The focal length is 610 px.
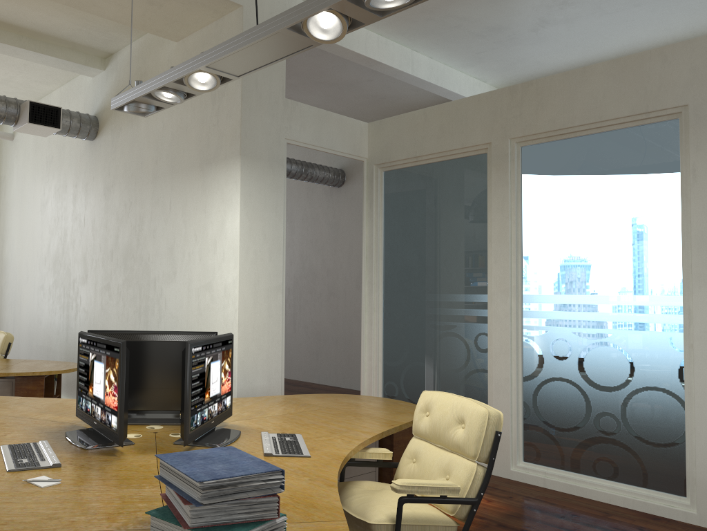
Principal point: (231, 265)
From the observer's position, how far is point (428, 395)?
11.2 feet

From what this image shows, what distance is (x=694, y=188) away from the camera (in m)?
4.32

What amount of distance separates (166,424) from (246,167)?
2643mm

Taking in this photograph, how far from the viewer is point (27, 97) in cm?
917

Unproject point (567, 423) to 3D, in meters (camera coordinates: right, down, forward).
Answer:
(2.73, 1.28, 4.98)

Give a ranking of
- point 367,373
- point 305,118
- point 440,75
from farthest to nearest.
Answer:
point 440,75 > point 367,373 > point 305,118

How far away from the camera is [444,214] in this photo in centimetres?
593

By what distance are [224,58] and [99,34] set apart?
3.92 metres

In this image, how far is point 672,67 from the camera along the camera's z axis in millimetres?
4456

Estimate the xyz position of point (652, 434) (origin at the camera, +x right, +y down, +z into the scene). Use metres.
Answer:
(3.11, 1.24, 4.51)

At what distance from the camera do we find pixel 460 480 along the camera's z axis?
2928mm

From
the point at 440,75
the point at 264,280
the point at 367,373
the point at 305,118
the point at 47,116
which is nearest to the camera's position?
the point at 264,280

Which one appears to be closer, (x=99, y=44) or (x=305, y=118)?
(x=305, y=118)

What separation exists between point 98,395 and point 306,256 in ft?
27.3

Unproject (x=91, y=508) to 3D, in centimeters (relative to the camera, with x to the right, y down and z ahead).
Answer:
(-51, 88, 222)

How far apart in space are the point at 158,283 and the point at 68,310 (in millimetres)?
2230

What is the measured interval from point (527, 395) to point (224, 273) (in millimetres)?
2811

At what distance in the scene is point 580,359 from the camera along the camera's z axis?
16.1 ft

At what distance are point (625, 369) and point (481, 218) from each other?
67.3 inches

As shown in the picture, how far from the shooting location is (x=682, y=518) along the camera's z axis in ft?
14.1

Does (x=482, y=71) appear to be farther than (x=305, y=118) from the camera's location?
Yes

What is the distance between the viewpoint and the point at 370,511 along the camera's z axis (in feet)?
9.50

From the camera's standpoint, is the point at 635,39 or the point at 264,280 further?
the point at 635,39
